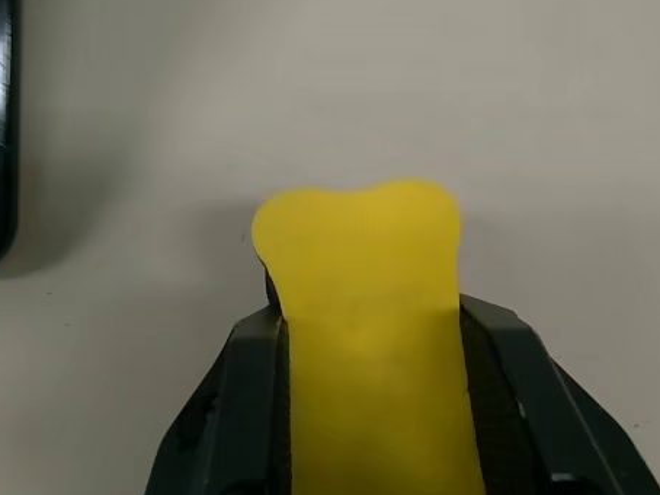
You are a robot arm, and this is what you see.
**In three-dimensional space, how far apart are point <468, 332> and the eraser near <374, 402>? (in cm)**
approx. 1.8 cm

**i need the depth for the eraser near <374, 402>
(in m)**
approx. 0.084 m

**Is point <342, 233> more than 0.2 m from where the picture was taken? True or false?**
false

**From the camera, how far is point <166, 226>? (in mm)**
approx. 110 mm

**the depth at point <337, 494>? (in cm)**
approx. 7.8 cm

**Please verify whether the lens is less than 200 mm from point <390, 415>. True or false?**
true

